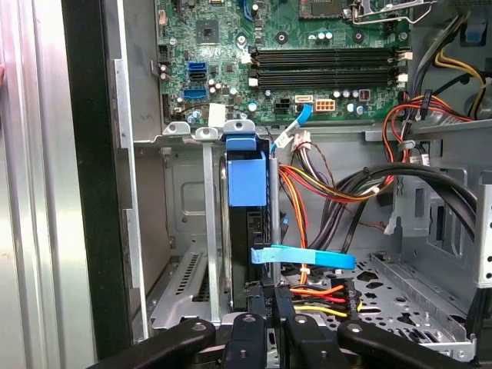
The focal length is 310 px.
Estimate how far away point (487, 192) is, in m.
0.17
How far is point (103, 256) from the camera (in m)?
0.16
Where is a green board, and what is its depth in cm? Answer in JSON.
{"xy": [277, 15], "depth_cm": 30.4}
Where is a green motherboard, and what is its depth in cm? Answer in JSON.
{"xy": [217, 44], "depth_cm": 30.5}
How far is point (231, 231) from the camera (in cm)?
18.5
